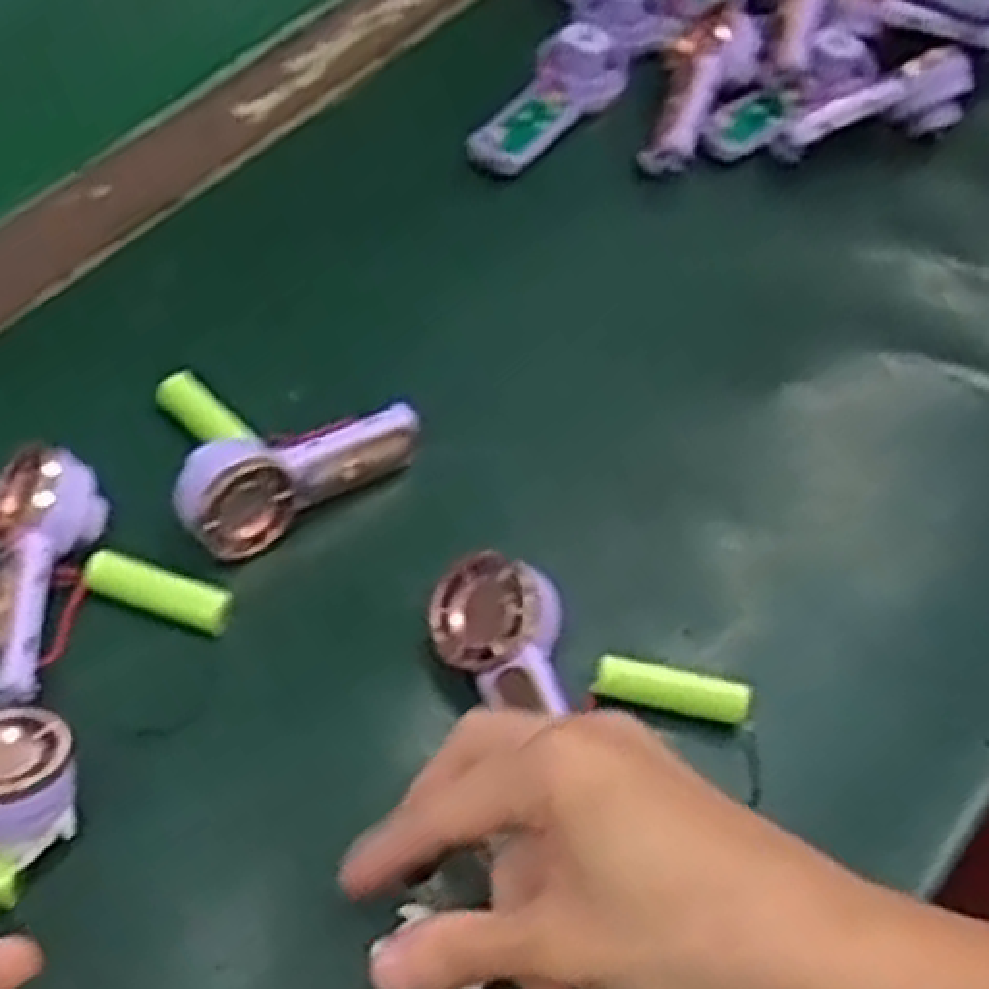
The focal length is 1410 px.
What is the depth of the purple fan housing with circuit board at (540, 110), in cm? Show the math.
Opposite edges: (481, 169), (615, 36)
Physical span ≈ 8.5 cm
Span in pixels = √((615 - 481)² + (169 - 36)²) = 189 px
Distance = focal length × physical span / span in pixels = 1410 × 8.5 / 189 = 63.4 cm
